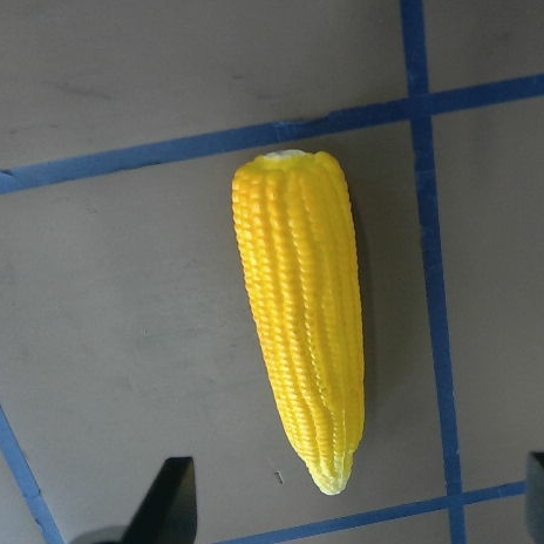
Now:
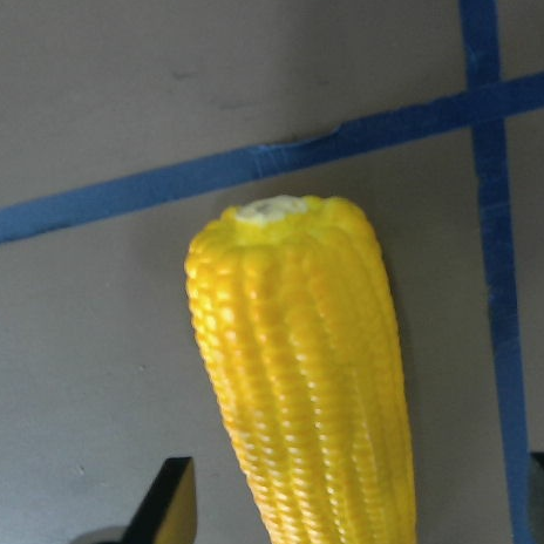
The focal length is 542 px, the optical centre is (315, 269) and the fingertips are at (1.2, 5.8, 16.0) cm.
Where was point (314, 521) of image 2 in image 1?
[296, 346]
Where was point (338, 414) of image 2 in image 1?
[313, 273]
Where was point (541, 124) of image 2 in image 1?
[454, 122]
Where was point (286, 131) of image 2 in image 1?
[296, 114]
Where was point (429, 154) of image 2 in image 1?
[384, 135]
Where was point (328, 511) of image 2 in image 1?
[305, 340]
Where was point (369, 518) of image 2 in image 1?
[330, 350]
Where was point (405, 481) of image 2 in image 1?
[355, 335]
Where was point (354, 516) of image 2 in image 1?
[321, 346]
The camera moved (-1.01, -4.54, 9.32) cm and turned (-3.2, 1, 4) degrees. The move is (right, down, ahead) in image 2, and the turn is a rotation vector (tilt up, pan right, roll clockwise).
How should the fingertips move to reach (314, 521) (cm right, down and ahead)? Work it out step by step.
Match in image 1: (296, 346)
Lens distortion: small
Without the rotation = (296, 346) rotated by (3.2, -1, -4) degrees = (291, 317)
Shift in y = 317 - 521 = -204 px
Pixels from centre = 317 - 269 = 48 px
Depth = (focal length * move down - pixels from centre * move ahead) / shift = (542 * (-4.54) - 48 * 9.32) / (-204) = (-2460.68 - 447.36) / (-204) = -2908.04 / (-204) = 14.3 cm
Right of the camera = (x - centre x) * depth / focal length = (314 - 315) * 14.3 / 542 = 0.0 cm
Down from the camera = (y - centre y) * depth / focal length = (521 - 269) * 14.3 / 542 = 6.6 cm
From the fingertips = (right, down, depth) - fingertips = (0.0, 6.6, 14.3) - (1.2, 5.8, 16.0) = (-1.2, 0.8, -1.7) cm
Is that point where the fingertips would close? yes
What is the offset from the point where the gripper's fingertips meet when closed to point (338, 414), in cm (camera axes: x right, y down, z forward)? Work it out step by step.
Match in image 1: (313, 273)
Lens distortion: small
Without the rotation = (313, 273) rotated by (3.2, -1, -4) degrees = (303, 243)
Shift in y = 243 - 414 = -171 px
Pixels from centre = 243 - 269 = -26 px
Depth = (focal length * move down - pixels from centre * move ahead) / shift = (542 * (-4.54) - (-26) * 9.32) / (-171) = (-2460.68 - (-242.32)) / (-171) = -2218.36 / (-171) = 13.0 cm
Right of the camera = (x - centre x) * depth / focal length = (338 - 315) * 13.0 / 542 = 0.6 cm
Down from the camera = (y - centre y) * depth / focal length = (414 - 269) * 13.0 / 542 = 3.5 cm
From the fingertips = (right, down, depth) - fingertips = (0.6, 3.5, 13.0) - (1.2, 5.8, 16.0) = (-0.6, -2.3, -3.0) cm
Is that point where the fingertips would close? no
